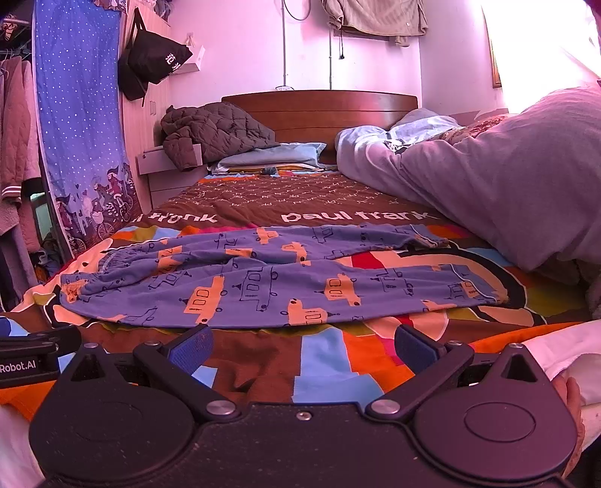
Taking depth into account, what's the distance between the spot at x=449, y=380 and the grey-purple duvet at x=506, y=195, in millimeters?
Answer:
Roughly 465 mm.
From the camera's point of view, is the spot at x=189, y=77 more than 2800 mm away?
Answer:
No.
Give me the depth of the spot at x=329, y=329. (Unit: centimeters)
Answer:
Roughly 28.6 cm.
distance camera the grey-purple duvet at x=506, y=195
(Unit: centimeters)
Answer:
Roughly 38.5 cm.
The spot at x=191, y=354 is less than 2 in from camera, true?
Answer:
No.
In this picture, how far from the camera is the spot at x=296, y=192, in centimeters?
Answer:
Roughly 103.2 cm.
